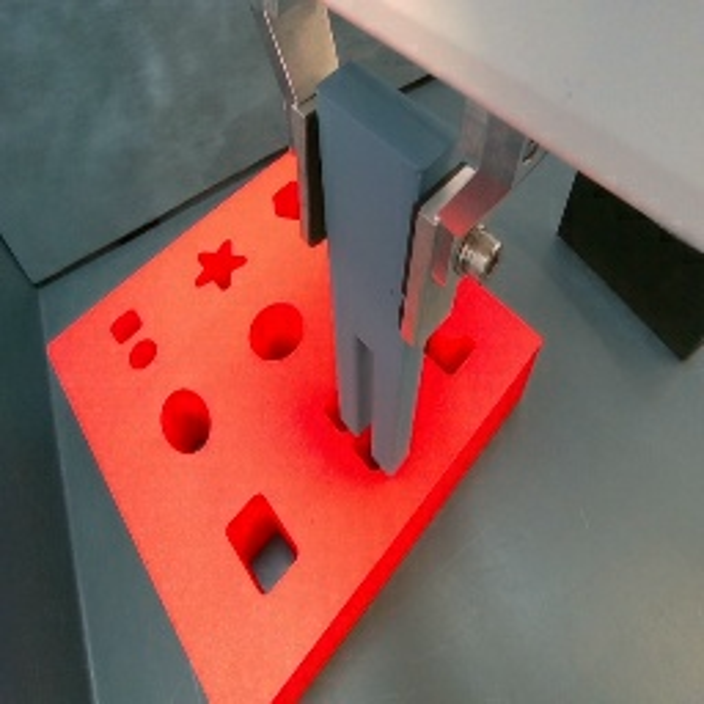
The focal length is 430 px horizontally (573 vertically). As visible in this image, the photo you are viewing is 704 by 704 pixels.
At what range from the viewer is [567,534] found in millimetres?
258

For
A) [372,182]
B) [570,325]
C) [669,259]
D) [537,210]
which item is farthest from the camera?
[537,210]

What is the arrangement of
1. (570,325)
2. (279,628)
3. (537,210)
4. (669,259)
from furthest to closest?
(537,210), (570,325), (669,259), (279,628)

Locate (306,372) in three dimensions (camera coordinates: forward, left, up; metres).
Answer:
(0.263, 0.023, -0.008)

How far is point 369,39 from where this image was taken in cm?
44.6

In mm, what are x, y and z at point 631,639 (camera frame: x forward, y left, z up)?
(232, -156, -116)

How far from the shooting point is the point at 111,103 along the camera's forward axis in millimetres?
382

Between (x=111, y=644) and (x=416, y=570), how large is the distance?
18.3 cm

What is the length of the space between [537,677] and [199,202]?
0.392m

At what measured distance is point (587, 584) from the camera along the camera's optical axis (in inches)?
9.65

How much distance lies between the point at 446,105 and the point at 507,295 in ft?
0.665

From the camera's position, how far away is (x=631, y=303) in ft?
1.066

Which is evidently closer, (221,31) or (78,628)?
(78,628)

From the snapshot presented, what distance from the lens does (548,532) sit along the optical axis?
10.22 inches

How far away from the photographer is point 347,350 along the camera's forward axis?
0.185 m

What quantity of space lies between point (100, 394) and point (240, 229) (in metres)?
0.129

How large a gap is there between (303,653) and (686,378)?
291 millimetres

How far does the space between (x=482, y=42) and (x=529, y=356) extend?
0.209m

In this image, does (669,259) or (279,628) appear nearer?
(279,628)

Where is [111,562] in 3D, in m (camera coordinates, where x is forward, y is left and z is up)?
(0.272, 0.148, -0.099)

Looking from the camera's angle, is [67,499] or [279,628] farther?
[67,499]

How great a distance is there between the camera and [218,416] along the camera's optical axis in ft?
0.833

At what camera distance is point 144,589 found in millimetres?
263
